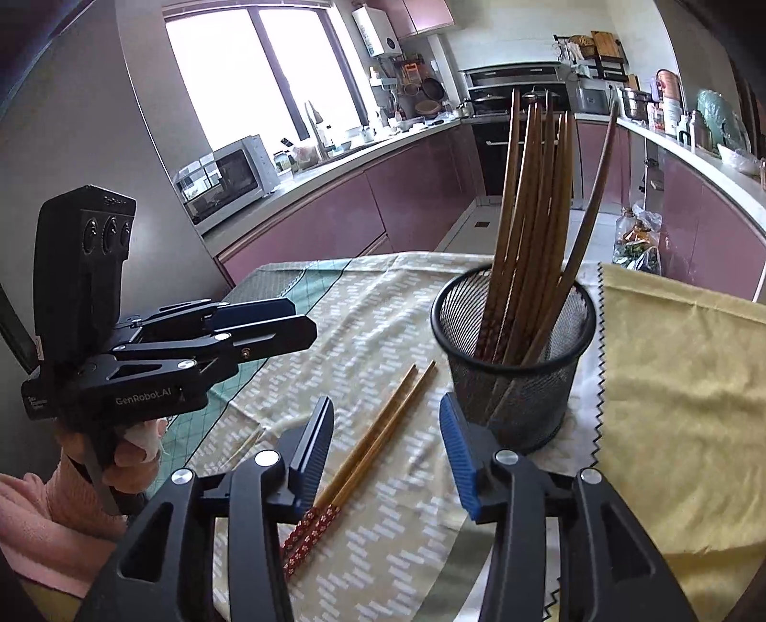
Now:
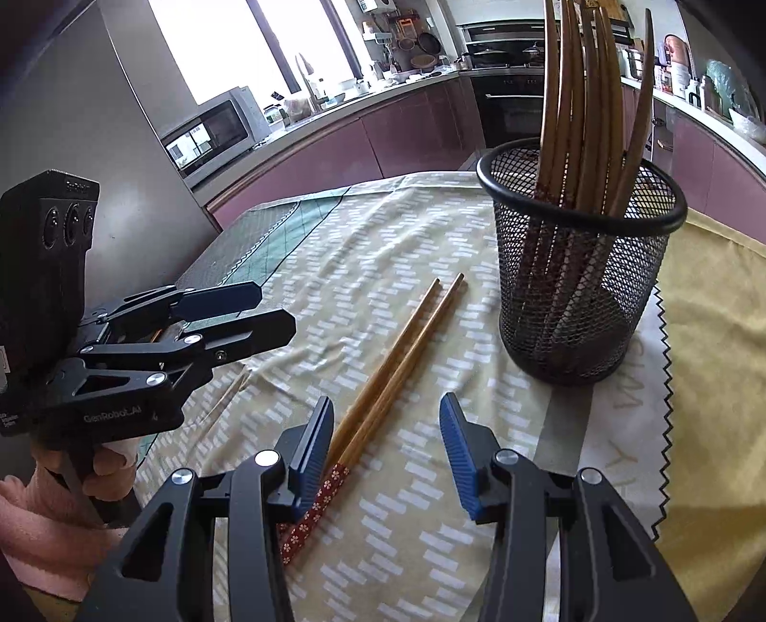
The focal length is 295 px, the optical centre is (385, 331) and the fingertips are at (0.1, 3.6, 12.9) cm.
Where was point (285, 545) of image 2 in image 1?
[290, 559]
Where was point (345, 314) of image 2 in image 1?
[341, 388]
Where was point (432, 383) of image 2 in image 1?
[402, 450]
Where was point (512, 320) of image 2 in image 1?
[465, 397]
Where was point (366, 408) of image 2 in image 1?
[354, 464]
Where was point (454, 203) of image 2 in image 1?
[436, 286]
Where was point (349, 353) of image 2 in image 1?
[343, 422]
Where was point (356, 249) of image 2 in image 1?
[352, 328]
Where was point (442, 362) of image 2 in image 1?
[411, 434]
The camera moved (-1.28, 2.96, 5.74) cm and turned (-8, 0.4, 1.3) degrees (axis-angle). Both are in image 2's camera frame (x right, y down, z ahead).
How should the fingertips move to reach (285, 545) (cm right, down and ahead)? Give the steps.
Match in image 1: (290, 559)
Lens distortion: too large to triangulate
Depth ≈ 11.4 cm
Right of the camera ≈ -5.1 cm
Down from the camera ≈ 10.9 cm
Offset = (right, down, depth) - fingertips = (-5.1, 10.9, 11.4) - (0.1, 3.6, 12.9) = (-5.2, 7.3, -1.5) cm
Between the fingers? no
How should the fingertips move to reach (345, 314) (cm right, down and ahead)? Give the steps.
Match in image 1: (341, 388)
Lens distortion: too large to triangulate
Depth ≈ 21.8 cm
Right of the camera = (x - centre x) × depth / focal length = (345 - 385) × 21.8 / 295 = -3.0 cm
Down from the camera = (y - centre y) × depth / focal length = (314 - 331) × 21.8 / 295 = -1.3 cm
Offset = (right, down, depth) - fingertips = (-3.0, -1.3, 21.8) - (0.1, 3.6, 12.9) = (-3.1, -4.9, 8.9) cm
Between the fingers? no
